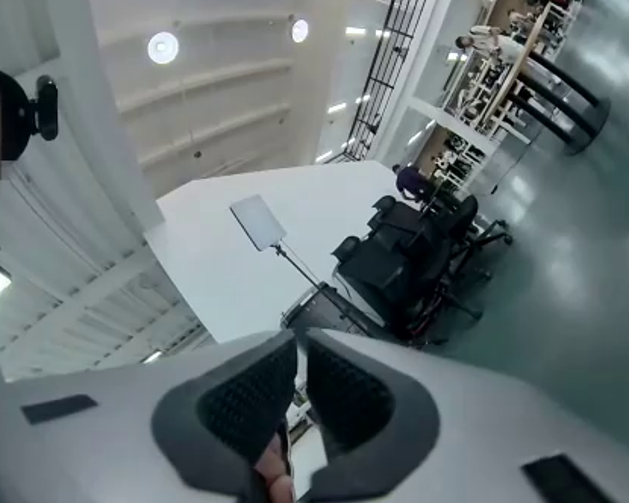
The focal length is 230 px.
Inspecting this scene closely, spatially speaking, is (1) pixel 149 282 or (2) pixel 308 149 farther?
(2) pixel 308 149

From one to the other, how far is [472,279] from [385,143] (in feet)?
16.831

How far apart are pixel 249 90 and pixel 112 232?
574.5cm

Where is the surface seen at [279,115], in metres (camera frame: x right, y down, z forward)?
(-1.152, -4.574, 6.850)

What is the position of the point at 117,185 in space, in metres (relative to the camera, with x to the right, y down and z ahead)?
(-1.480, -0.454, 1.329)

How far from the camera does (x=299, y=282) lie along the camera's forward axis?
87.47 inches

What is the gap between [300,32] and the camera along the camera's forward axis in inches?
149.07

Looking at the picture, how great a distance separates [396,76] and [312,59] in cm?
257.4

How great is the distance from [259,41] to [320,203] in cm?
511.0

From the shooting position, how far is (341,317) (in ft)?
6.267

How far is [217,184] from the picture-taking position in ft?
10.869

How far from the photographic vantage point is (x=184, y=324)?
4179mm

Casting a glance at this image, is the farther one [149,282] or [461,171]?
[461,171]

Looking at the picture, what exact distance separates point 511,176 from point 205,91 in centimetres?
653.6

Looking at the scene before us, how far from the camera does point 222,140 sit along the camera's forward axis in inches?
233.71

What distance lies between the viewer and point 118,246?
192.1 cm

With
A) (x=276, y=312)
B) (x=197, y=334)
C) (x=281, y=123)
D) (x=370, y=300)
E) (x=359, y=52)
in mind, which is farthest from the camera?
(x=281, y=123)

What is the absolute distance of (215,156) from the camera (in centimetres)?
617.4

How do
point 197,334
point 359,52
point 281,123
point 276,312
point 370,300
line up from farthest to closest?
point 281,123, point 359,52, point 197,334, point 370,300, point 276,312

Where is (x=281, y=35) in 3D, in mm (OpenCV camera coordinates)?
(-851, -5929, 4643)

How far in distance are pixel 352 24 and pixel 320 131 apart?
352.2cm

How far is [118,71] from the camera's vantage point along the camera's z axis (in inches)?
107.47
